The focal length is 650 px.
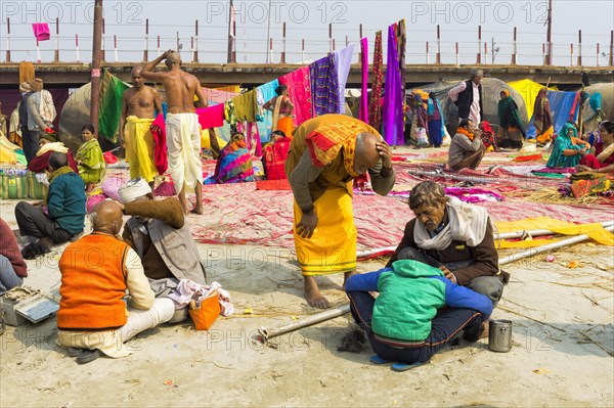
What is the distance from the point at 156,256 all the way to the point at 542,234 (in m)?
3.66

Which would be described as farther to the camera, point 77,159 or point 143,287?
point 77,159

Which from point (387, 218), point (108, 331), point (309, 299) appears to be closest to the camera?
point (108, 331)

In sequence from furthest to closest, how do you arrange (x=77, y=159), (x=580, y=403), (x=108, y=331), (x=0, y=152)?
(x=0, y=152), (x=77, y=159), (x=108, y=331), (x=580, y=403)

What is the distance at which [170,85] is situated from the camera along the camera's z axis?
6.82 m

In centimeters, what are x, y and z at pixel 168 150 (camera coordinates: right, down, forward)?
(-149, -57, 696)

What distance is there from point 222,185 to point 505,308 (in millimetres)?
5518

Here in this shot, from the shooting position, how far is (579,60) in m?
25.7

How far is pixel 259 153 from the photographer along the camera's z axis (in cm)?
1437

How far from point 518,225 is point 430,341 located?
3271mm

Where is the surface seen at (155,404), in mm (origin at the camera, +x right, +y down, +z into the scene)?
(-719, 948, 3064)

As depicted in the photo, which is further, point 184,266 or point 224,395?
point 184,266

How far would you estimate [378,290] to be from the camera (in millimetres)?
3688

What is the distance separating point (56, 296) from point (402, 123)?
37.7 feet

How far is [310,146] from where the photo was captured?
4.08m

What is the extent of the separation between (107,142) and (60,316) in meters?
12.7

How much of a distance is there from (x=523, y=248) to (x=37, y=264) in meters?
4.18

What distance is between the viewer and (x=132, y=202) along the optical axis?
397 cm

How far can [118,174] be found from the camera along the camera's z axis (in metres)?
11.0

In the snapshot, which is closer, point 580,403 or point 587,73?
point 580,403

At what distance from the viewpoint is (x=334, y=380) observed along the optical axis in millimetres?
3281

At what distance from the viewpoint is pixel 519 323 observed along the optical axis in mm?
4031

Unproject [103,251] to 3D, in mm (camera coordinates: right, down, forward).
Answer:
(-1135, 263, 3621)
